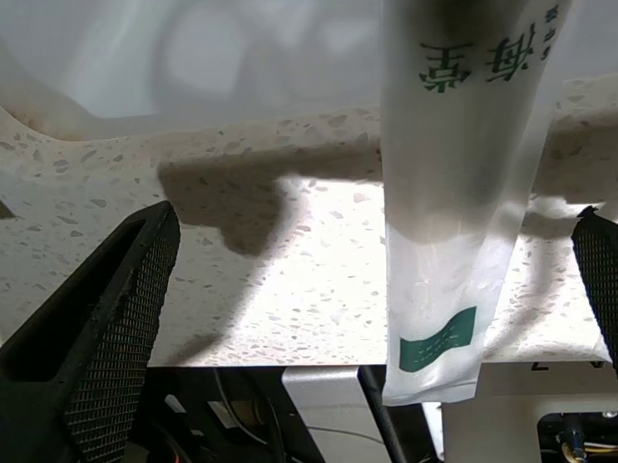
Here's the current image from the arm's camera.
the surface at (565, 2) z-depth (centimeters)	8.6
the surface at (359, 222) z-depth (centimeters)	15.3
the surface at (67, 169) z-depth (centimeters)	15.6
